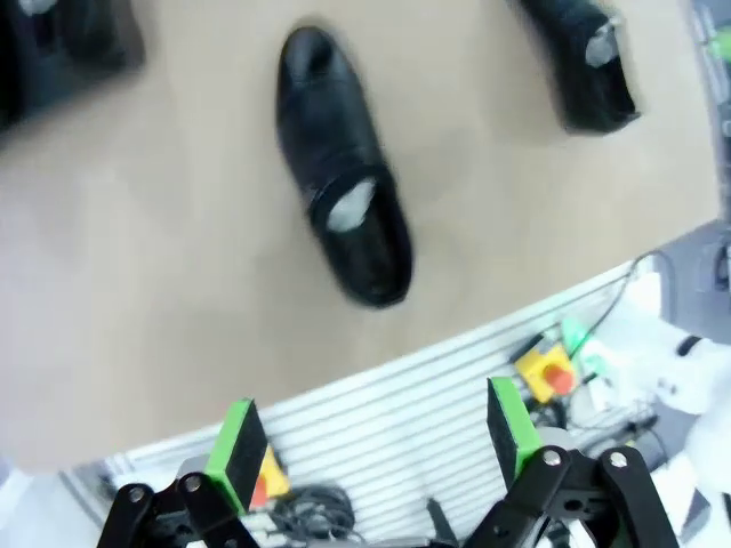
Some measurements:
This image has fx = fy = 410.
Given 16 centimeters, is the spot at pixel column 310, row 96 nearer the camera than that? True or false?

False.

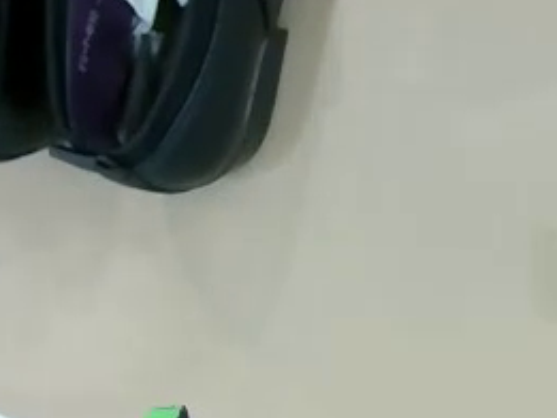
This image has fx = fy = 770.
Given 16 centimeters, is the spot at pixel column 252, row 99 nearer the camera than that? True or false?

False.

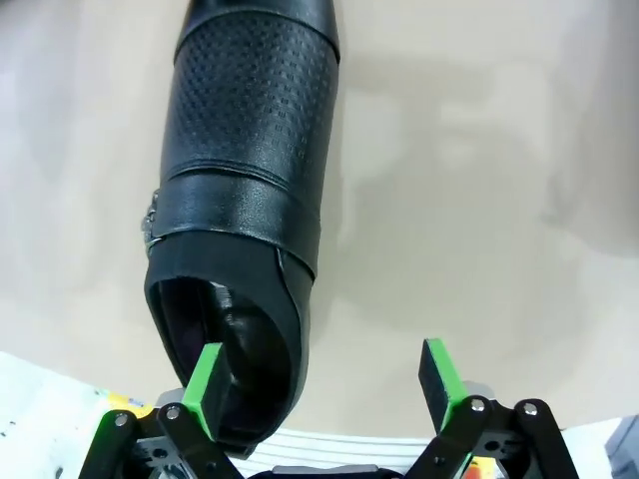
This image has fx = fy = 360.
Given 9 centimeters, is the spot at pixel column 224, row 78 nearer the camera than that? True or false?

False.

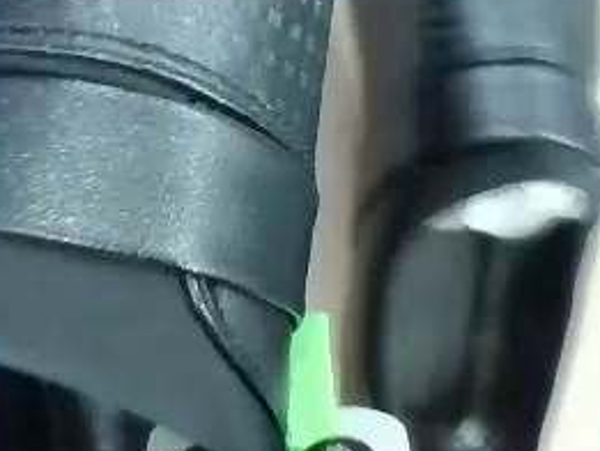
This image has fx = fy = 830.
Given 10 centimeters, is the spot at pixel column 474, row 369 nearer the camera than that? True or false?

False.

